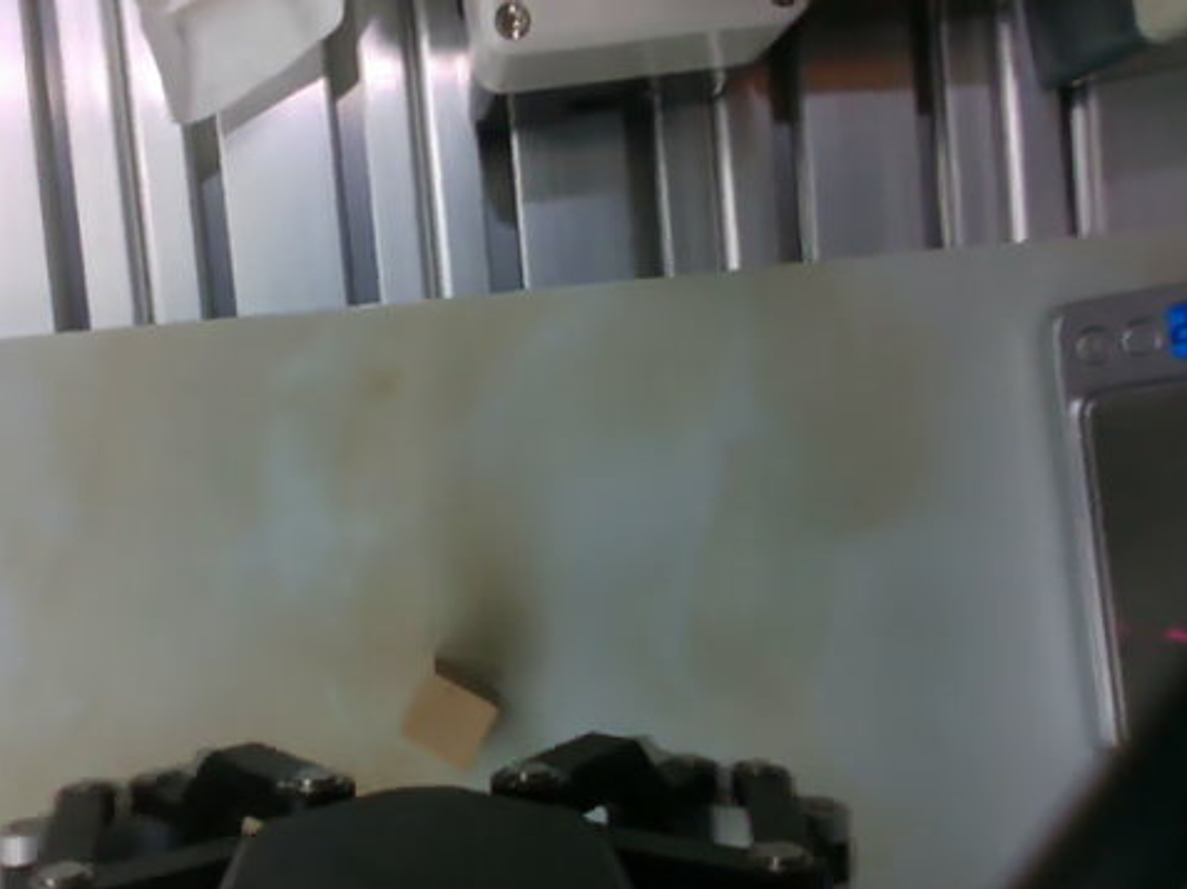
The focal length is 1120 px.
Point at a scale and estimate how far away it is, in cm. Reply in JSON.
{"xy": [1145, 339], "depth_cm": 29.6}
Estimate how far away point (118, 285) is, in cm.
30.3
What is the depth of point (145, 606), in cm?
30.5
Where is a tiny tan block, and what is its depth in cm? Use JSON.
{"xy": [449, 720], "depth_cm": 29.6}
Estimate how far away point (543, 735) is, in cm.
30.7
